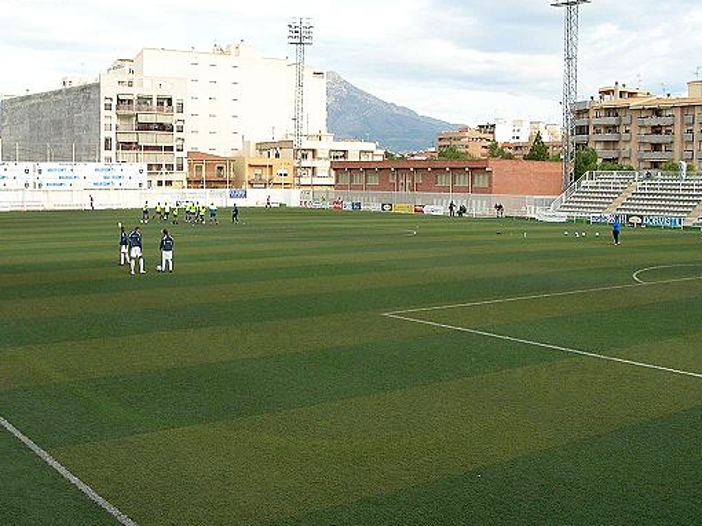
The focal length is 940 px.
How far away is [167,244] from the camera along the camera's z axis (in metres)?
34.7

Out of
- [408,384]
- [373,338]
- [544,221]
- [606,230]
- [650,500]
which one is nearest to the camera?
[650,500]

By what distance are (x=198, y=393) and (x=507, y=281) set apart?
19.4m

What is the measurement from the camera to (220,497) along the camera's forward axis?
37.4 feet

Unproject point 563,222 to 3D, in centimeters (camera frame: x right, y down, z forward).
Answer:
(1743, -332, 7749)

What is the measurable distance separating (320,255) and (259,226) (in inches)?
934

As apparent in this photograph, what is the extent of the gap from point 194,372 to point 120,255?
24.3 metres

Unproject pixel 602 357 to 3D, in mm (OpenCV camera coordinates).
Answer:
(5361, 2014, 20134)

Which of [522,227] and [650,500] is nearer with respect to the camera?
[650,500]

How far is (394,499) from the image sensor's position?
1139 centimetres

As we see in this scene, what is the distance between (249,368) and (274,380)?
1194mm

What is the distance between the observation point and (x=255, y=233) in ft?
194

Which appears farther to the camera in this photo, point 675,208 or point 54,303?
point 675,208

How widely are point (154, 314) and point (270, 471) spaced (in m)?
13.8

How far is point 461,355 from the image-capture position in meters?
20.2

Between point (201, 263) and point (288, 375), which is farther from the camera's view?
point (201, 263)

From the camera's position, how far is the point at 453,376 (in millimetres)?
18153

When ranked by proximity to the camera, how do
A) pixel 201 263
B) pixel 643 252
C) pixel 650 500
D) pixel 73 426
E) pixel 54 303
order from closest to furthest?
pixel 650 500
pixel 73 426
pixel 54 303
pixel 201 263
pixel 643 252

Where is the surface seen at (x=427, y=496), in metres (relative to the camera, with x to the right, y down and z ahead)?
(0.94, 2.86, 11.51)

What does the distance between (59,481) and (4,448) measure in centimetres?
182

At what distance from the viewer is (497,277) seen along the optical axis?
35402 millimetres

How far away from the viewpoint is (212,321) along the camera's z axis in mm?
24312

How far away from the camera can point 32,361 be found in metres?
19.2
